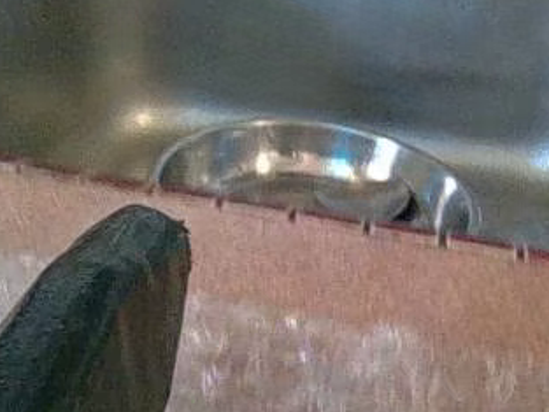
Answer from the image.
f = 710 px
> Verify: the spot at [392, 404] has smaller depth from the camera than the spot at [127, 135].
Yes
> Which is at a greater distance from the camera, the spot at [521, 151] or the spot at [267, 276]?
I'd go with the spot at [521, 151].
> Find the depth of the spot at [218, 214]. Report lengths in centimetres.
That's 18.6 cm.
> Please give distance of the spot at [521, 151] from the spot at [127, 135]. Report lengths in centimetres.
The distance is about 27.9 cm.
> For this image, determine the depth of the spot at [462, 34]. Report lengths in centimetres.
It's about 46.5 cm away.
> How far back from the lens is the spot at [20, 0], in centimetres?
Estimated at 41.7 cm.
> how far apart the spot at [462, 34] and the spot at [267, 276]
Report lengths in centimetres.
It comes to 35.3 cm.
